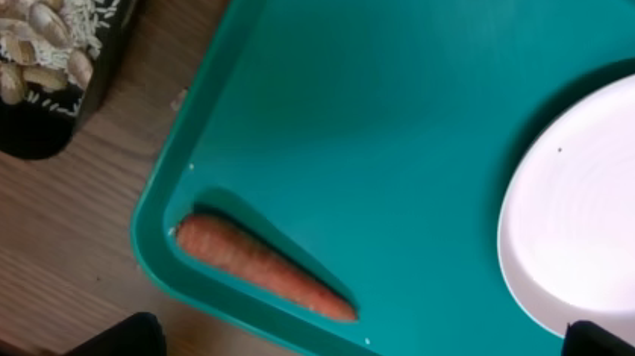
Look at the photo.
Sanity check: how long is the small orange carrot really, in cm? 12.6
